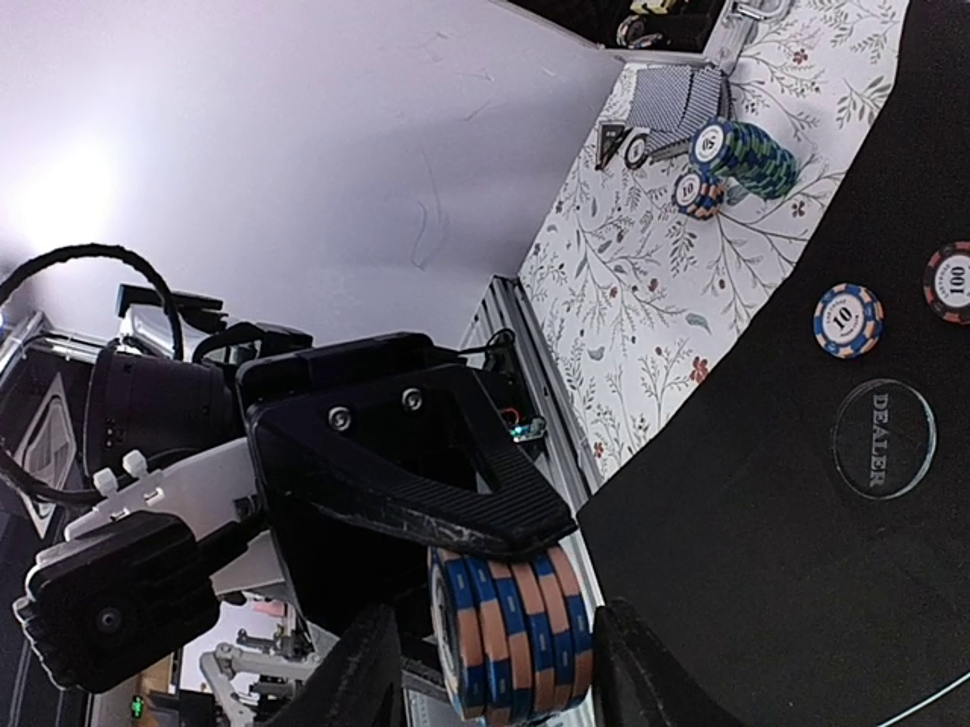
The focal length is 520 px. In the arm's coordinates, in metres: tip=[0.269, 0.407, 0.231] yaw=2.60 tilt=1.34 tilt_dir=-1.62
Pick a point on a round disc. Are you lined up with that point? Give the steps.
Round disc: pixel (882, 439)
Spot straight below the gripper: (495, 624)
Gap right in the image ~ 0.006 m
Gap up in the image ~ 0.069 m
Image right, in the arm's axes = (cos(yaw), sin(yaw)) = (cos(2.60), sin(2.60)) = (-0.857, 0.516)
Image up, in the arm's axes = (-sin(yaw), cos(yaw)) = (-0.516, -0.857)
Move = gap right * image right + gap up * image up = 0.006 * (-0.857, 0.516) + 0.069 * (-0.516, -0.857) = (-0.041, -0.056) m
Goal = tip + move = (0.269, 0.407) + (-0.041, -0.056) = (0.228, 0.351) m
Distance to move = sqrt((-0.041)**2 + (-0.056)**2) = 0.069 m
Lined up (within 0.02 m)? 0.069 >= 0.02, so no
